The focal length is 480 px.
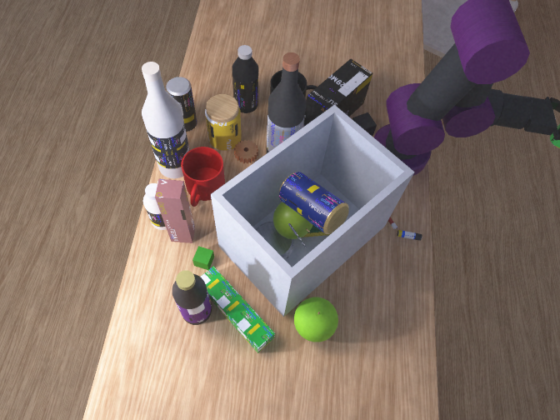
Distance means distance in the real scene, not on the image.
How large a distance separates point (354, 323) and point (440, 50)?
3.575 ft

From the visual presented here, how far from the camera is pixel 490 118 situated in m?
1.029

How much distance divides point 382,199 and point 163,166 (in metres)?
0.483

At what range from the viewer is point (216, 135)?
106.6 cm

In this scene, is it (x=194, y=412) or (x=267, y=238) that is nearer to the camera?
(x=194, y=412)

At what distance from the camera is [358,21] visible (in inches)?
52.98

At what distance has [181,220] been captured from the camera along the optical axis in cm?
91.2

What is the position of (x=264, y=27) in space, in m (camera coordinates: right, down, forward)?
(-0.042, -0.501, 1.316)

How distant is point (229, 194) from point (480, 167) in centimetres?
144.9

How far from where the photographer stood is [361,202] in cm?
103.6

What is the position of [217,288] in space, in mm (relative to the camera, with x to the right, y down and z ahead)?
(-120, 152, 925)

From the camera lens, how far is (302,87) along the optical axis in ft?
3.775

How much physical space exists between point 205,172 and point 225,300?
1.026 feet

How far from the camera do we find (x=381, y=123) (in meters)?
1.179

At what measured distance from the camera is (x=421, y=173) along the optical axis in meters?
1.116

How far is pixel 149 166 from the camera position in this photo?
6.176 ft

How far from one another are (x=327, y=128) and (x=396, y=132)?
0.514ft

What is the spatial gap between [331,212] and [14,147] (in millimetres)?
1574

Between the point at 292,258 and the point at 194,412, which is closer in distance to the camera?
the point at 194,412

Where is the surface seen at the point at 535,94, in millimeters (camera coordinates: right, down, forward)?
(1146, -518, 2160)
